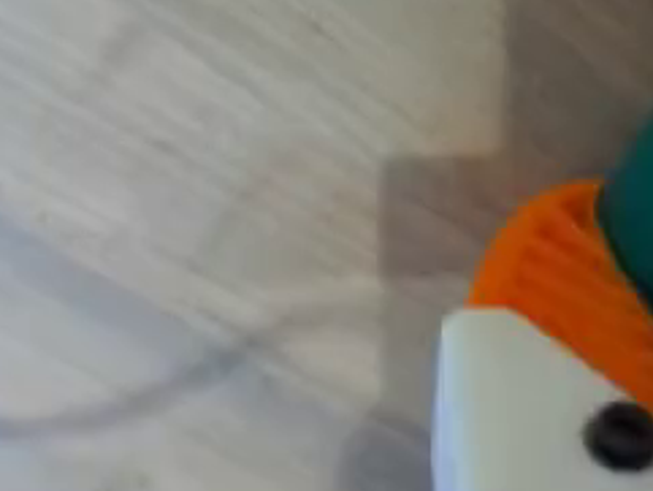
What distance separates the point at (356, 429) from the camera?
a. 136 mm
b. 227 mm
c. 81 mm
b
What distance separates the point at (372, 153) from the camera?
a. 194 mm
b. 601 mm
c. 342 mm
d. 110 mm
a
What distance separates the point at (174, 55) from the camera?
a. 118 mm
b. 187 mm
b
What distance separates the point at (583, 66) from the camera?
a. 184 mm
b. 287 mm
a
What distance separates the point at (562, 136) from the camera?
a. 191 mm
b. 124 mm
a
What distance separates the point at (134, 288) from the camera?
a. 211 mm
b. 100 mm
a
